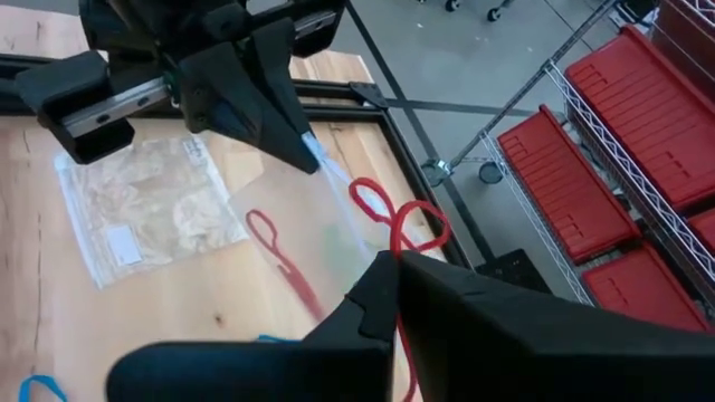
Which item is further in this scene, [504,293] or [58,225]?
[58,225]

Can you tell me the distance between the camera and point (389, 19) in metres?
2.579

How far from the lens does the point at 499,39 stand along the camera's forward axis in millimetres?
3271

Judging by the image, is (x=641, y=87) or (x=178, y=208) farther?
(x=641, y=87)

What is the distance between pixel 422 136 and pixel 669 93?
1.073m

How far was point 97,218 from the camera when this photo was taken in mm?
366

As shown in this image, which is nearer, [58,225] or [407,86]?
[58,225]

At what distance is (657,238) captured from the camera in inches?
42.11

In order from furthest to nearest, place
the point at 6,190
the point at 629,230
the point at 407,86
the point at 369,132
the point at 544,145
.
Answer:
1. the point at 407,86
2. the point at 544,145
3. the point at 629,230
4. the point at 369,132
5. the point at 6,190

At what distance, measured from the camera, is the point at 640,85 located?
1046 millimetres

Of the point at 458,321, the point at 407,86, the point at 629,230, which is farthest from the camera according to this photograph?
the point at 407,86

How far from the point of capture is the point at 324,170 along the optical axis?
19.5cm

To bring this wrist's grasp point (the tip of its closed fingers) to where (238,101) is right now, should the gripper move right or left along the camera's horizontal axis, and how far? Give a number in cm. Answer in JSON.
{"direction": "left", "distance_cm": 7.2}

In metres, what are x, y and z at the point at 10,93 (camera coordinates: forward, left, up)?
(0.374, 0.363, 0.115)

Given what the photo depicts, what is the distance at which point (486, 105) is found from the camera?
2.462 m

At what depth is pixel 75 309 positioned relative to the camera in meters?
0.317

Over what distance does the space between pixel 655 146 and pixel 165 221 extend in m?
1.209

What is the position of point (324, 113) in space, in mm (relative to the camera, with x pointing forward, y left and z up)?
(575, 55, 143)

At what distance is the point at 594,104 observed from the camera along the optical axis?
3.615 ft

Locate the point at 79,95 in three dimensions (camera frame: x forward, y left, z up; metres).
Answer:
(0.152, 0.118, 0.046)

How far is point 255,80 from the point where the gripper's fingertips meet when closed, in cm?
14.1

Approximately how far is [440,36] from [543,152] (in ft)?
6.057

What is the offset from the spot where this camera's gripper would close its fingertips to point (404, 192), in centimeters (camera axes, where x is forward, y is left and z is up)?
(46.4, -6.2, 3.6)

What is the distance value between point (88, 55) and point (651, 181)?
1.245 meters

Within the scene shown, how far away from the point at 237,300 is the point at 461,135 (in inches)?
76.44

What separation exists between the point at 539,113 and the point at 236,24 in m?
1.391

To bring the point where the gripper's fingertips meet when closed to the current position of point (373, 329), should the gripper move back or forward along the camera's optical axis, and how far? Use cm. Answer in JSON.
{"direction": "back", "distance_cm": 4.9}
